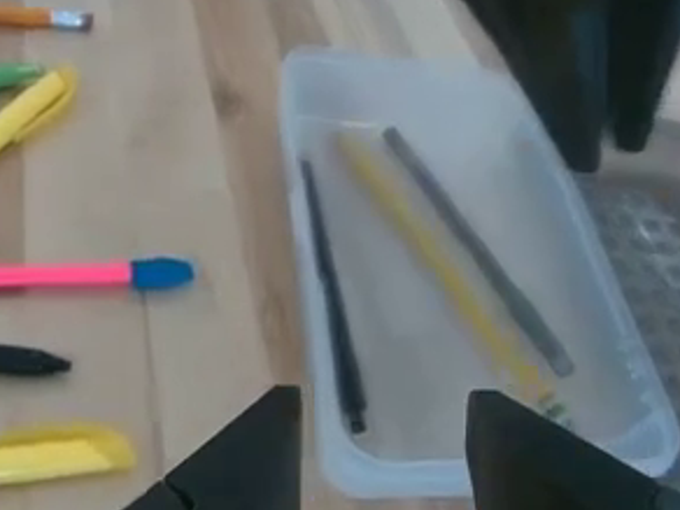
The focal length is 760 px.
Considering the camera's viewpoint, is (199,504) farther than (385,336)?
No

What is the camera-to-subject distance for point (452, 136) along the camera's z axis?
404 mm

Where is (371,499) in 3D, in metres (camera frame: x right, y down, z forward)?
(0.011, 0.087, 0.265)

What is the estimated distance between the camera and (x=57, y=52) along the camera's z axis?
365 millimetres

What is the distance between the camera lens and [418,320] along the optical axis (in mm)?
320

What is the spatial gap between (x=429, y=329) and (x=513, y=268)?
6.0cm

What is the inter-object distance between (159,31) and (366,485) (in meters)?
0.267

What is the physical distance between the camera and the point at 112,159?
331mm

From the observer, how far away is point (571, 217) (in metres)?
0.344

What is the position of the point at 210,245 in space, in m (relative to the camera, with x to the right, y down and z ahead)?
(-0.054, -0.004, 0.317)

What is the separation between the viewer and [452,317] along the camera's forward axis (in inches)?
12.82

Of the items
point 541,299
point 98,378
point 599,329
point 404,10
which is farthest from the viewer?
point 404,10

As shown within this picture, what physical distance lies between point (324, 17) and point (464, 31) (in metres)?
0.097

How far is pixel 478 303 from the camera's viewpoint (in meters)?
0.334

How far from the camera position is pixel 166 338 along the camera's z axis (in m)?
0.281

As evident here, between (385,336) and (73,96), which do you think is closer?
(385,336)

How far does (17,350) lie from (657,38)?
0.230 m
